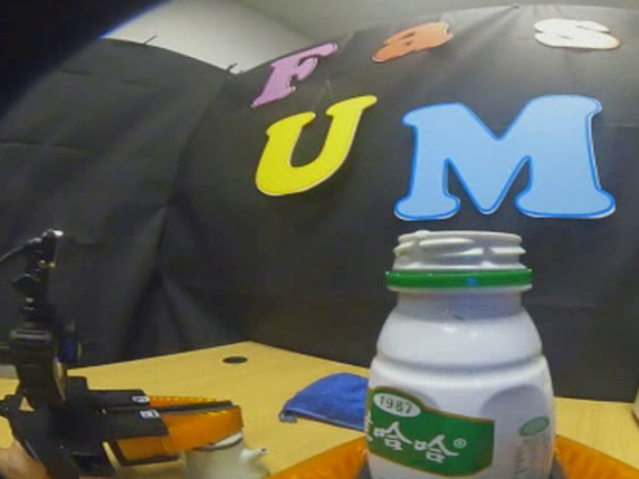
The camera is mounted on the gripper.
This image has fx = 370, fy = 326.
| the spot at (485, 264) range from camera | 8.5cm. |
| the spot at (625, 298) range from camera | 41.2cm. |
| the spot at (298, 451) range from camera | 35.2cm. |
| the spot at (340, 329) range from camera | 73.8cm. |
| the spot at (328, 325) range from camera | 75.8cm. |
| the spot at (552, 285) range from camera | 49.2cm. |
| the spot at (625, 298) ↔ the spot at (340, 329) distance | 54.5cm. |
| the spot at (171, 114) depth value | 113.3cm. |
